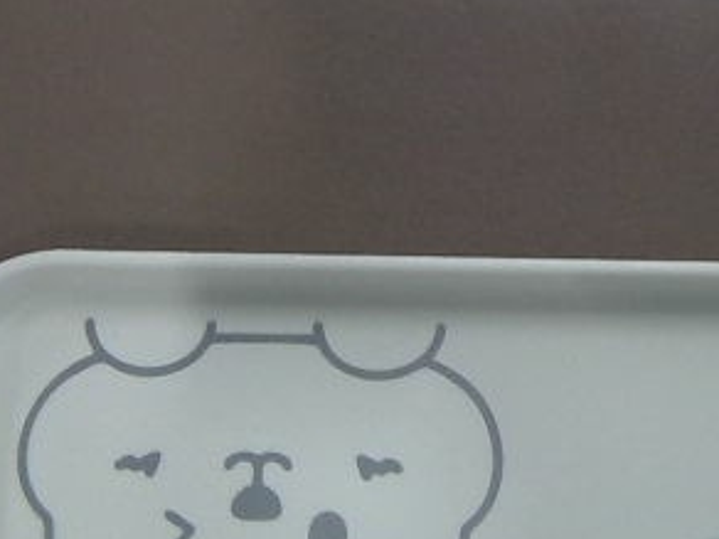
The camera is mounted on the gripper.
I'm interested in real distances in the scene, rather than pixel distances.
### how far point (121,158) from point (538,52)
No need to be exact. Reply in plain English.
The vector from point (121,158) to point (538,52) has a length of 4 inches.

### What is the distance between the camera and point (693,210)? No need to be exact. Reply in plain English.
Seen from the camera, point (693,210) lies at a depth of 10 inches.

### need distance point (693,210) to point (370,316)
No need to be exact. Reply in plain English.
Point (370,316) lies at a distance from point (693,210) of about 3 inches.

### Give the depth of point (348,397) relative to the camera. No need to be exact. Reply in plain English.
The depth at point (348,397) is 10 inches.

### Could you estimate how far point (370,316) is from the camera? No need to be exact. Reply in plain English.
The distance between the lens and point (370,316) is 10 inches.

